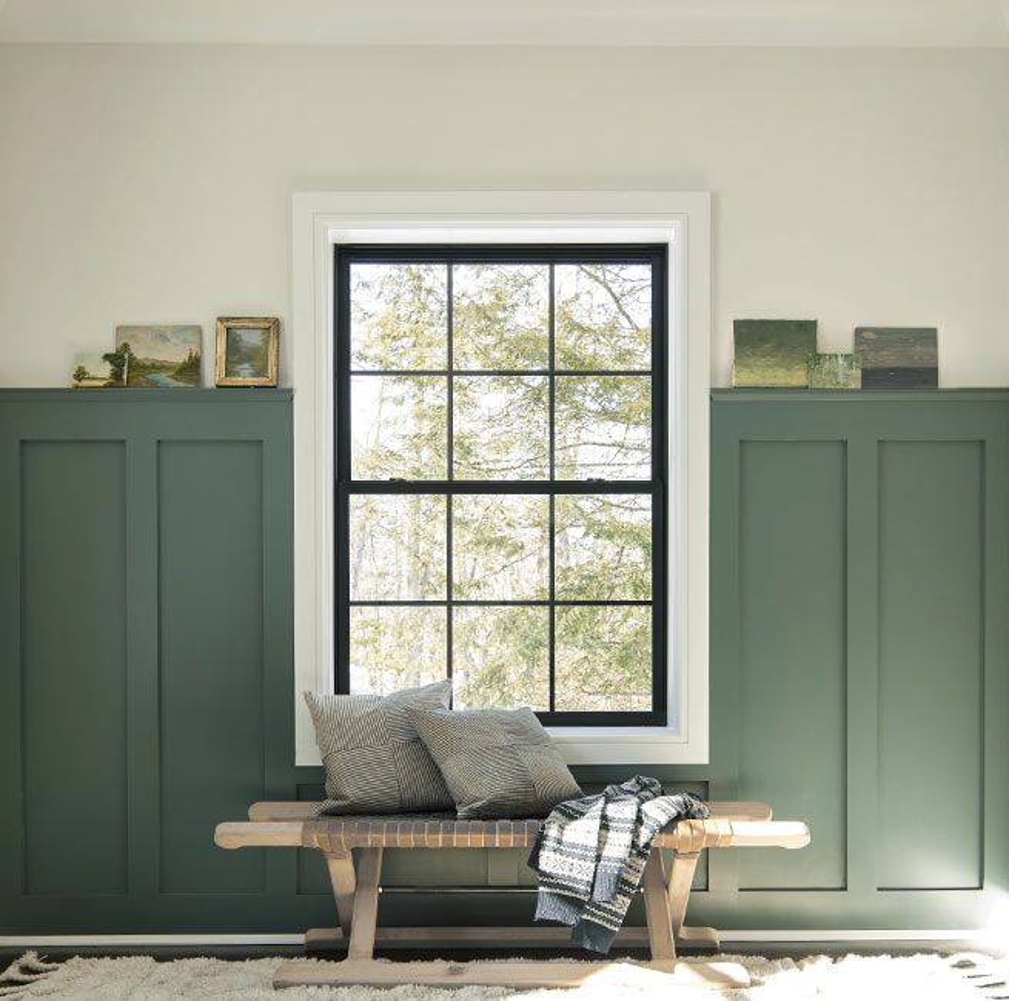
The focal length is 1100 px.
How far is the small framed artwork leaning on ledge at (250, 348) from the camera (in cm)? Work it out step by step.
Opposite edges: (246, 316), (246, 387)
Physical span ≈ 23.2 cm
Apparent span = 387 - 316 = 71 px
Depth = focal length · physical span / apparent span = 1100 · 23.2 / 71 = 359.4 cm
